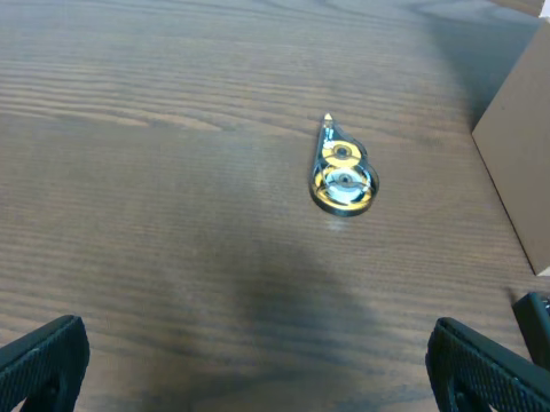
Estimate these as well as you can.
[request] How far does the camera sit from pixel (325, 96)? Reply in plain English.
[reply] In camera coordinates, pixel (325, 96) has a depth of 338 mm.
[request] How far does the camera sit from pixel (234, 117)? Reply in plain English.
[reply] In camera coordinates, pixel (234, 117) has a depth of 313 mm.
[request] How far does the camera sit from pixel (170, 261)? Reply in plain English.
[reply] In camera coordinates, pixel (170, 261) has a depth of 227 mm.
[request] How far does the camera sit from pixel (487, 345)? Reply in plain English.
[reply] In camera coordinates, pixel (487, 345) has a depth of 78 mm.
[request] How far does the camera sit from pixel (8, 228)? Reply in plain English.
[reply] In camera coordinates, pixel (8, 228) has a depth of 232 mm.
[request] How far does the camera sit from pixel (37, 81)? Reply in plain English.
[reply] In camera coordinates, pixel (37, 81) has a depth of 325 mm.
